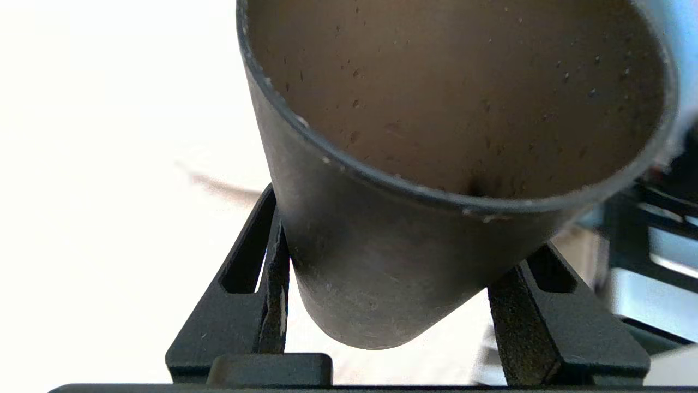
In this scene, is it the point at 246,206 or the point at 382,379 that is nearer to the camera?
the point at 382,379

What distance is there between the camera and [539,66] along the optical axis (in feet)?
0.270

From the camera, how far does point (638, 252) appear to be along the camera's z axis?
0.363m

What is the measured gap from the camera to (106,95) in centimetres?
34.7

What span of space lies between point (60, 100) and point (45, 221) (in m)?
0.140

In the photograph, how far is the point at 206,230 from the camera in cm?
27.6

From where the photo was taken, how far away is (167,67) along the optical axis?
38.0 cm

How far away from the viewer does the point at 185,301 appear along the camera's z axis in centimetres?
24.2

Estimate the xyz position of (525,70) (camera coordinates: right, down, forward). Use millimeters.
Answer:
(42, -31, 86)

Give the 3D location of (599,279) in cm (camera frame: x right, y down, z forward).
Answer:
(25.7, 8.3, 36.2)

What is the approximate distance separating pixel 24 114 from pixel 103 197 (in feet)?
0.429

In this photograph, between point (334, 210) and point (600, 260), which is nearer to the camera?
point (334, 210)

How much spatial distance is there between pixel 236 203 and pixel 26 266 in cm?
14.5

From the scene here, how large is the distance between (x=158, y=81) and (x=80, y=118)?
80 millimetres

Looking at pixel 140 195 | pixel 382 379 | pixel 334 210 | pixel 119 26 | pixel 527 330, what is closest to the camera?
pixel 334 210

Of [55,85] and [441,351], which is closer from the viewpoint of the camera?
[441,351]

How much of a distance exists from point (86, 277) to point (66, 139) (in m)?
0.143

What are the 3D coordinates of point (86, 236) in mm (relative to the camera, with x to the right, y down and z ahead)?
(-194, 28, 261)

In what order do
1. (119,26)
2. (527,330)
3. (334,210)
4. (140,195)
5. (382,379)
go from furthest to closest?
(119,26), (140,195), (382,379), (527,330), (334,210)

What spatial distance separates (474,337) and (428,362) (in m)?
0.039

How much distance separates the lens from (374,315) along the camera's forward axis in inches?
3.47

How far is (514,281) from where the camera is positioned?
0.085 meters

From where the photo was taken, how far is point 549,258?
0.091 m
